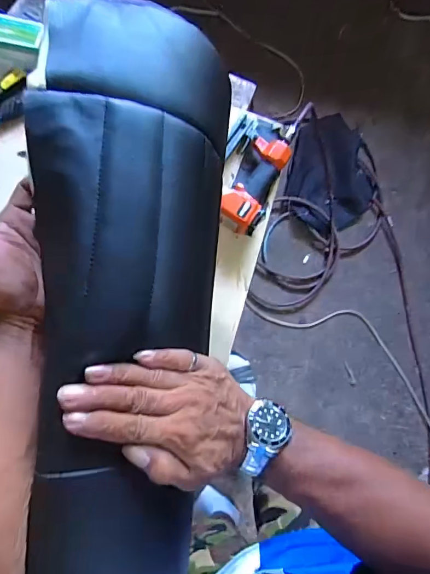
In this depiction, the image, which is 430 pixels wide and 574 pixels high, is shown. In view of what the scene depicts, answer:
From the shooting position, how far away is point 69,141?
298 millimetres

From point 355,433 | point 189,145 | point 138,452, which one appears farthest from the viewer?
point 355,433

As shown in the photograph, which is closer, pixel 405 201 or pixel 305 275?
pixel 305 275

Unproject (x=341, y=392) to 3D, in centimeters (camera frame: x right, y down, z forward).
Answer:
(40.8, 33.9, 124.0)

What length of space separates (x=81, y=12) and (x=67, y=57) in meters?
0.05

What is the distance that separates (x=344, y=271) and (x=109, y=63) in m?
1.09

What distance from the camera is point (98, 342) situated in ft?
0.98

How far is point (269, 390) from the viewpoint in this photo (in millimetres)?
1201

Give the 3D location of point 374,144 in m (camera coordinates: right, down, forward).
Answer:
(0.587, -0.524, 1.416)

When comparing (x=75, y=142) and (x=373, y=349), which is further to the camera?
(x=373, y=349)

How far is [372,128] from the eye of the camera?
1.41 m

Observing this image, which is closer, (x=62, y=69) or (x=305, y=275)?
(x=62, y=69)

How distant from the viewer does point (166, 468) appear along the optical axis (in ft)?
0.97

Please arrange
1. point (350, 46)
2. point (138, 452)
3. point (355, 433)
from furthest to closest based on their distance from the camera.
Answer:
point (350, 46) > point (355, 433) > point (138, 452)

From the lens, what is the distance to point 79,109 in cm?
29.9

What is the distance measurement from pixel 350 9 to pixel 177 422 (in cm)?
155.8

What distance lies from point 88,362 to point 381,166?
142.2 cm

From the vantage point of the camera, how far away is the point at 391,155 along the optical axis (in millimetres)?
1400

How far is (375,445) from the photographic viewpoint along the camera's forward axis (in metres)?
1.22

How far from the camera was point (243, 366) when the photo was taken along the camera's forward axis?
117.0cm

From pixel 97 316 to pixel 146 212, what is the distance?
3.59 inches

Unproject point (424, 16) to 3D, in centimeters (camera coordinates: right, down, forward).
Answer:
(76.6, -98.8, 140.9)

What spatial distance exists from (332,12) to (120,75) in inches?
54.62
